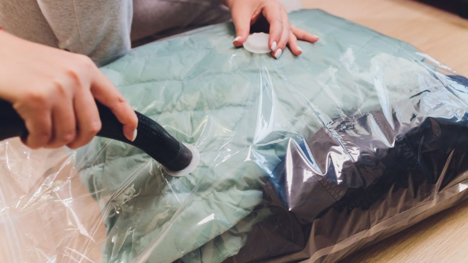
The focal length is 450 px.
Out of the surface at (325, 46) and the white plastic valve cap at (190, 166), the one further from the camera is the surface at (325, 46).
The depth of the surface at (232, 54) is 74 cm.
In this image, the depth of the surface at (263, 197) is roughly 58 cm.
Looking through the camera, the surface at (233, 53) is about 74 cm away.
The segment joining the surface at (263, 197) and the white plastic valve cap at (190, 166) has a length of 11 cm.
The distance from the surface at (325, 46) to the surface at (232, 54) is 16 cm.
